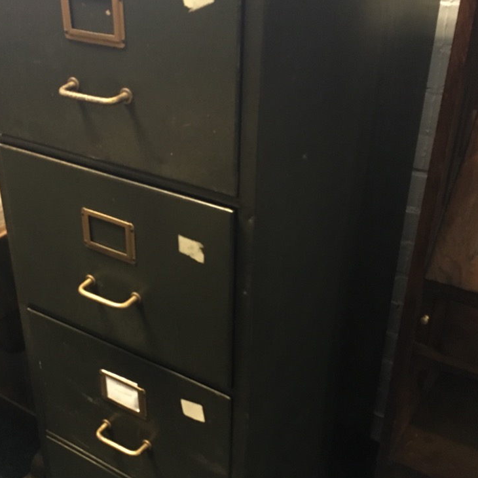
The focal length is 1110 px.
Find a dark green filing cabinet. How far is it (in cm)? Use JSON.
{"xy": [200, 204], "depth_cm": 150.1}
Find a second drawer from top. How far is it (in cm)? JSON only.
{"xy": [124, 261], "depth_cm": 162.8}
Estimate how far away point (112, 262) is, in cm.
164.9
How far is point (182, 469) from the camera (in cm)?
179.2
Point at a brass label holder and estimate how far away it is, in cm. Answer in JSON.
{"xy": [93, 35], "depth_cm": 147.8}
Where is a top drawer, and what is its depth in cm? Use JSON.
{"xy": [148, 56], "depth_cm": 144.5}
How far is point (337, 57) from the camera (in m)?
1.51
